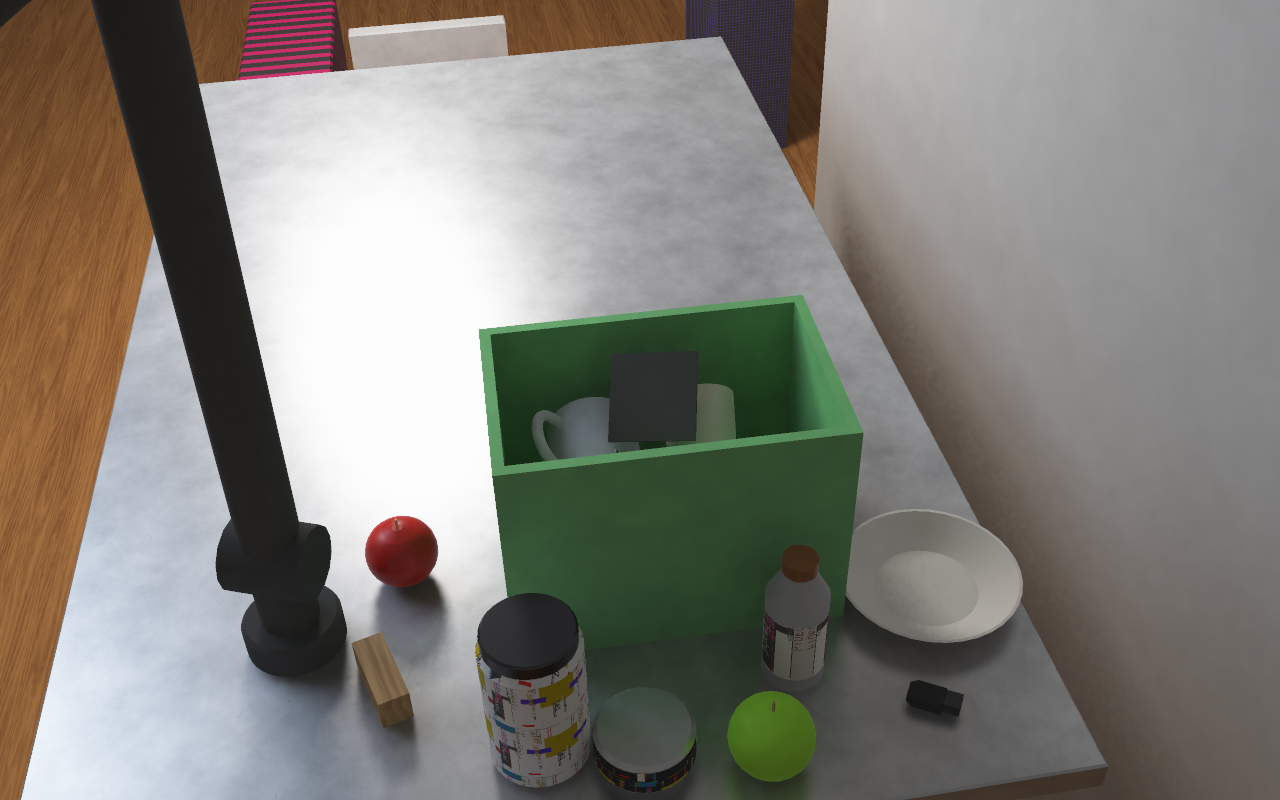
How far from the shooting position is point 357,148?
1914 mm

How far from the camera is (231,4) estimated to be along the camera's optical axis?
4.590 meters

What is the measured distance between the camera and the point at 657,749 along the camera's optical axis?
1039 mm

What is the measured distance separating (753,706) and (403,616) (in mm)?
353

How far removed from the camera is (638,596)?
113.2 centimetres

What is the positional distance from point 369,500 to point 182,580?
0.194m

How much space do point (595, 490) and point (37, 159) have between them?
325.7 centimetres

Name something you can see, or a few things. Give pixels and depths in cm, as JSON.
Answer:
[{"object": "jar", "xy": [534, 689], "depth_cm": 97.1}, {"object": "bottle", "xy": [795, 622], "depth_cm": 106.9}]

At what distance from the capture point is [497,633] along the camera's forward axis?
98.8 cm

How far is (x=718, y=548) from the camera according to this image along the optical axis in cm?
111.0

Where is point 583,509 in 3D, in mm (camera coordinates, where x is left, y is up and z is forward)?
(46, -89, 1058)

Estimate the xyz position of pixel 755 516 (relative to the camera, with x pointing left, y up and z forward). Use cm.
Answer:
(-9.7, -9.8, 109.2)

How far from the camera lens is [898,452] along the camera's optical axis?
1.363 m

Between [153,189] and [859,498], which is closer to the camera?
[153,189]

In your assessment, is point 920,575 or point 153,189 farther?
point 920,575

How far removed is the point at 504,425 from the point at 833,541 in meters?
0.330

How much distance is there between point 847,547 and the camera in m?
1.133

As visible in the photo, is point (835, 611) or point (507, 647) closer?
point (507, 647)
